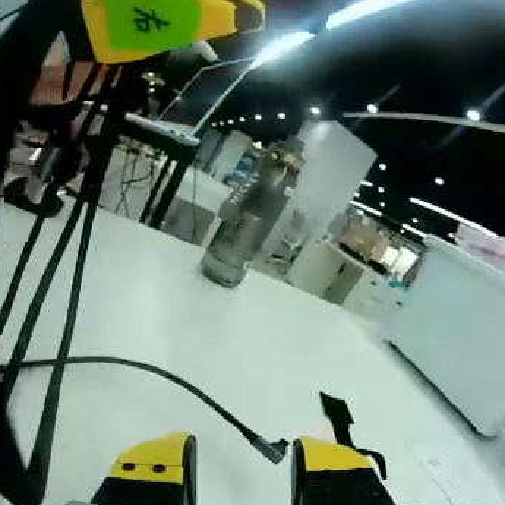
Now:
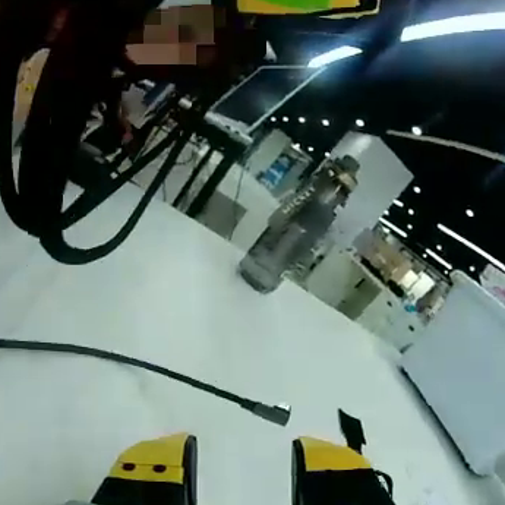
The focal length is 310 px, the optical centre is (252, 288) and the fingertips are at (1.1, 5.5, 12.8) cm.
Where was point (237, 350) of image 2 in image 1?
[203, 347]
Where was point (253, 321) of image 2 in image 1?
[222, 317]
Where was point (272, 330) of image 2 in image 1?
[241, 323]
